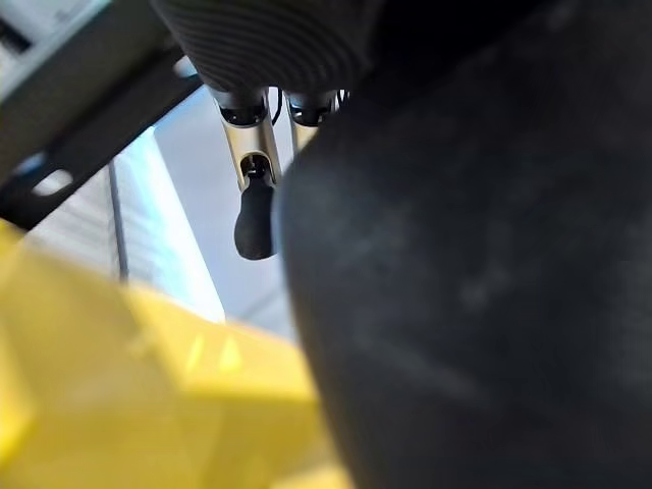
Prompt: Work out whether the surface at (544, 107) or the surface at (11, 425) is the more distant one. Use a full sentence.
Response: As for the surface at (544, 107) and the surface at (11, 425), the farther away is the surface at (11, 425).

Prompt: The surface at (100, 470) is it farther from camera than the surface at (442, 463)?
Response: Yep.

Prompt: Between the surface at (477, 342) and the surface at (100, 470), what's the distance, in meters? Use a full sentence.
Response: The segment joining the surface at (477, 342) and the surface at (100, 470) has a length of 0.143m.

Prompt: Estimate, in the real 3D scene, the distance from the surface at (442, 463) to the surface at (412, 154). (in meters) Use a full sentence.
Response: A straight line from the surface at (442, 463) to the surface at (412, 154) would be 0.053m long.

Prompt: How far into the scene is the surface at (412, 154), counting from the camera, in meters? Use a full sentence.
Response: The surface at (412, 154) lies at roughly 0.054m from the camera.

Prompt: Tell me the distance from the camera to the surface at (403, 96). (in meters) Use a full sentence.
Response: Relative to the camera, the surface at (403, 96) sits at a depth of 0.054m.

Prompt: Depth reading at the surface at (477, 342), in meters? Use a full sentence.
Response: From where the picture was taken, the surface at (477, 342) is about 0.051m away.

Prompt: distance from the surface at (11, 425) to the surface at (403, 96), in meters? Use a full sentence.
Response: The distance separating the surface at (11, 425) and the surface at (403, 96) is roughly 0.146m.

